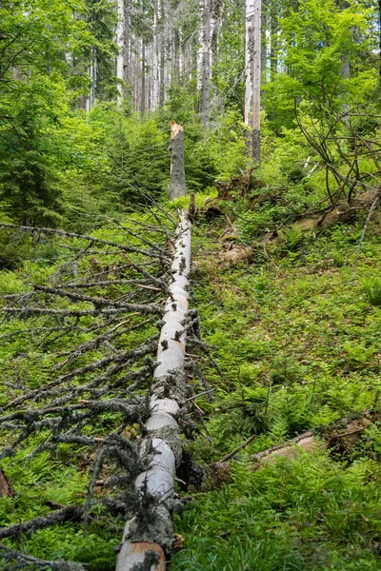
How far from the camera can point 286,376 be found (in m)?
5.34

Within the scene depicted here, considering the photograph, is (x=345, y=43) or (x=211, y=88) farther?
(x=211, y=88)

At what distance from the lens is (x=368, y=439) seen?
3822mm

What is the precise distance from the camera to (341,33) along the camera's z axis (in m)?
15.7

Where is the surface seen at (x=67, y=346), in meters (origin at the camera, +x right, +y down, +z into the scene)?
(-1.85, 0.92, 6.97)

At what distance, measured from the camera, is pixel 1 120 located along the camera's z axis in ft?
36.3

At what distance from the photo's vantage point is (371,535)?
2566 millimetres

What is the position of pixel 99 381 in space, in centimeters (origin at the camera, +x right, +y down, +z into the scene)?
(-82, 87, 420)

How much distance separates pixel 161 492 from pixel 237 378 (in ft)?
9.33

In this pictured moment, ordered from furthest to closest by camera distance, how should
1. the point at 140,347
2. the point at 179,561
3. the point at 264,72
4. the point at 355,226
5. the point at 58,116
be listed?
the point at 264,72, the point at 58,116, the point at 355,226, the point at 140,347, the point at 179,561

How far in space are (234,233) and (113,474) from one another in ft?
26.0

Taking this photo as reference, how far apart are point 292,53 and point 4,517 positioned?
17131 millimetres

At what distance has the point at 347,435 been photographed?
3947mm

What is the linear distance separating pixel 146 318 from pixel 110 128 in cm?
1607

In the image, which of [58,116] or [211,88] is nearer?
[58,116]

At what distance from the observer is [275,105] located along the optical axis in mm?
21969

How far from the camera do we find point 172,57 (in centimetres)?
3578

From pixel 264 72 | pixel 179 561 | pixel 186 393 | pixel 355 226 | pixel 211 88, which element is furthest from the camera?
pixel 264 72

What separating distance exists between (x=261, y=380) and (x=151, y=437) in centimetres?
253

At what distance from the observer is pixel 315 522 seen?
272 centimetres

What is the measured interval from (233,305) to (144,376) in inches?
143

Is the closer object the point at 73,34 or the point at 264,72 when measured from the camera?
the point at 73,34

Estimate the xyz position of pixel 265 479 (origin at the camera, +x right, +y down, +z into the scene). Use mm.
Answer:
(525, 1360, 3254)
